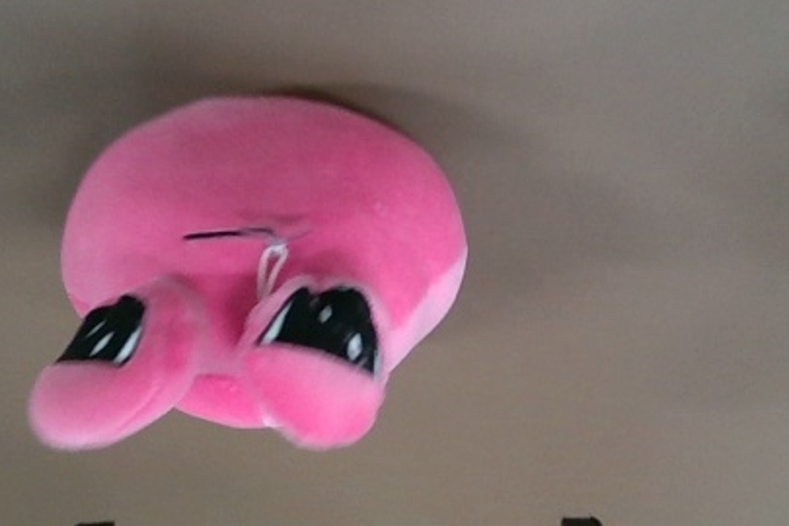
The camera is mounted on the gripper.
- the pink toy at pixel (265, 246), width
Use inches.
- 6.9 inches, roughly.
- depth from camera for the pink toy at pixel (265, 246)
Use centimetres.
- Close to 27.7 centimetres.
